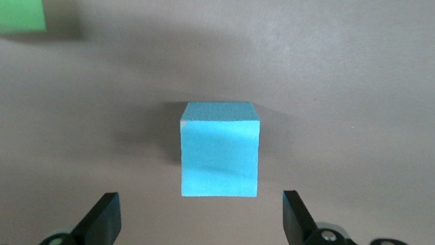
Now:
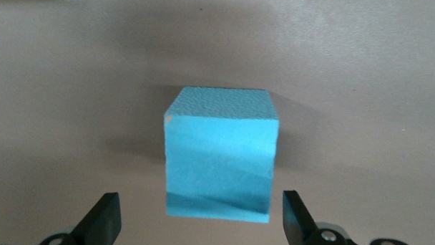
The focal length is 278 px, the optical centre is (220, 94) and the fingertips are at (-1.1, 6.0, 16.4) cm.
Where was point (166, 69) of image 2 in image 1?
[174, 89]
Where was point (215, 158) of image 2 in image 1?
[216, 150]
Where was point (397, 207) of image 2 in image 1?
[355, 188]
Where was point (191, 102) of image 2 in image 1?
[196, 111]
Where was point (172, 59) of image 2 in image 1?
[179, 81]
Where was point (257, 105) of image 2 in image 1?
[244, 112]
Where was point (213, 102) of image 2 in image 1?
[212, 111]
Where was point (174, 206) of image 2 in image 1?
[188, 189]
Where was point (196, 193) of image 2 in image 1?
[203, 177]
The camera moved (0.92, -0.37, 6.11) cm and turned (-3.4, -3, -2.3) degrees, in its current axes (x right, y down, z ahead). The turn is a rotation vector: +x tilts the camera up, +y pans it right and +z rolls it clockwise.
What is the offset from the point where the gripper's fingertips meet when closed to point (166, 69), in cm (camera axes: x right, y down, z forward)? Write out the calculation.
Same point in image 1: (174, 89)
Lens distortion: small
With the camera's turn undone = (174, 89) rotated by (3.4, 3, 2.3) degrees = (189, 71)
Disparity in x = 189 - 166 = 23 px
Pixels from centre = 189 - 220 = -31 px
Depth = (focal length * move right - pixels from centre * move ahead) / disparity = (278 * 0.92 - (-31) * 6.11) / 23 = (255.76 - (-189.41)) / 23 = 445.17 / 23 = 19.4 cm
Right of the camera = (x - centre x) * depth / focal length = (166 - 220) * 19.4 / 278 = -3.8 cm
Down from the camera = (y - centre y) * depth / focal length = (69 - 94) * 19.4 / 278 = -1.7 cm
Offset = (right, down, depth) - fingertips = (-3.8, -1.7, 19.4) - (-1.1, 6.0, 16.4) = (-2.7, -7.7, 3.0) cm
Would the fingertips close on that exact spot? no
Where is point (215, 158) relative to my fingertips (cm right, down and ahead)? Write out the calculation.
Same point in image 1: (216, 150)
Lens distortion: small
With the camera's turn undone = (216, 150) rotated by (3.4, 3, 2.3) degrees = (229, 133)
Disparity in y = 133 - 158 = -25 px
Pixels from centre = 133 - 94 = 39 px
Depth = (focal length * move down - pixels from centre * move ahead) / disparity = (278 * (-0.37) - 39 * 6.11) / (-25) = (-102.86 - 238.29) / (-25) = -341.15 / (-25) = 13.6 cm
Right of the camera = (x - centre x) * depth / focal length = (215 - 220) * 13.6 / 278 = -0.2 cm
Down from the camera = (y - centre y) * depth / focal length = (158 - 94) * 13.6 / 278 = 3.1 cm
Offset = (right, down, depth) - fingertips = (-0.2, 3.1, 13.6) - (-1.1, 6.0, 16.4) = (0.9, -2.9, -2.8) cm
Would the fingertips close on that exact spot? no
